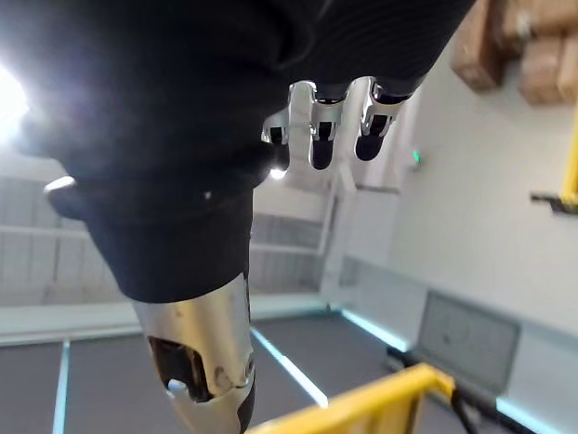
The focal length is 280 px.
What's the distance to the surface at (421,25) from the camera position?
~6.8 cm

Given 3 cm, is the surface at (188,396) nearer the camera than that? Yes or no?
No

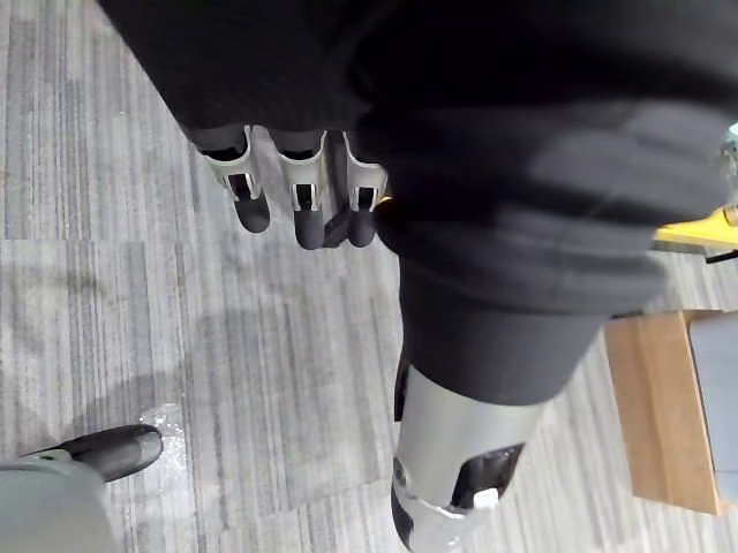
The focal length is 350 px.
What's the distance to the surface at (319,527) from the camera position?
~63.2 cm

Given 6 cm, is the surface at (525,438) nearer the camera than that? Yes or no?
No

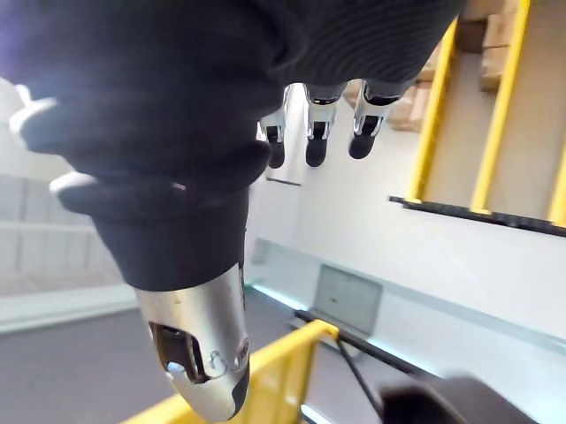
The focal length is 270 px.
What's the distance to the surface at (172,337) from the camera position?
~6.8 cm

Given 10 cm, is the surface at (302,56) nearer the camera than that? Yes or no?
Yes

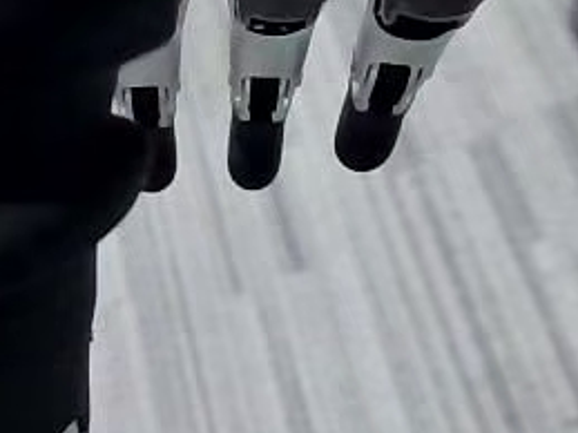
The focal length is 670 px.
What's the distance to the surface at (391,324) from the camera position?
~67.3 cm

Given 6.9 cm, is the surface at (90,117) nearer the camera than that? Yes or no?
Yes

